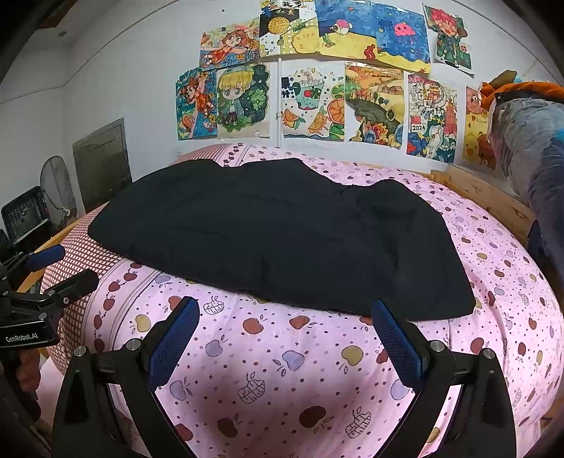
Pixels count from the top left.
The depth of the point at (134, 252) exceeds that of the point at (238, 412) by eleven centimetres.
The camera sees the point at (452, 275) at a depth of eighteen centimetres.
Out of the point at (212, 60) and the point at (269, 262), the one further from the camera is the point at (212, 60).
Taking depth into account, the point at (269, 262) and the point at (238, 412) are fourteen centimetres apart.
